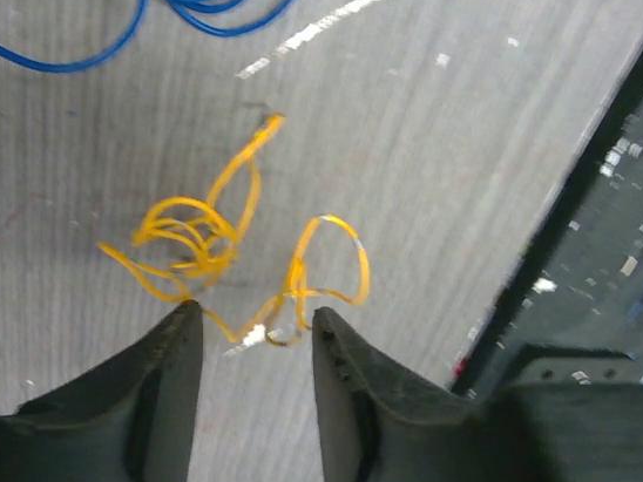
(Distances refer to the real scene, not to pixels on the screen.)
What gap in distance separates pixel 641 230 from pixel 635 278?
2.8 cm

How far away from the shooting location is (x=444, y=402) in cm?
7.7

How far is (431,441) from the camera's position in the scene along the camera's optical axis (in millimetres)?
47

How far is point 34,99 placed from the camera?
0.407 feet

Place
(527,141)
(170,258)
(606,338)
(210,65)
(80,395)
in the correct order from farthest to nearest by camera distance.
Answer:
(606,338) → (527,141) → (170,258) → (210,65) → (80,395)

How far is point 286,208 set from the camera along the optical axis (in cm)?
16.6

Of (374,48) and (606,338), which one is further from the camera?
(606,338)

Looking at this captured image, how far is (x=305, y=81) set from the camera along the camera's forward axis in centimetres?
14.6

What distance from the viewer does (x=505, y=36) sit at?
160 mm

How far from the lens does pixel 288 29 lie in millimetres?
137

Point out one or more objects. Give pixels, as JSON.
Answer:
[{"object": "yellow cable", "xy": [201, 237]}]

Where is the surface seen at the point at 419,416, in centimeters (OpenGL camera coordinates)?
(1.3, -2.4, -6.9)

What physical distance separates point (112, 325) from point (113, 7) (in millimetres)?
101

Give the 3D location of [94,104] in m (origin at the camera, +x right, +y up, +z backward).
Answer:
(-0.061, 0.036, -0.130)

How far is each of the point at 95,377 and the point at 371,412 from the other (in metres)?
0.049

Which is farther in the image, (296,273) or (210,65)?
(296,273)

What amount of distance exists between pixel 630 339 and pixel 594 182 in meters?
0.105

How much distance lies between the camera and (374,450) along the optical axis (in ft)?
0.212
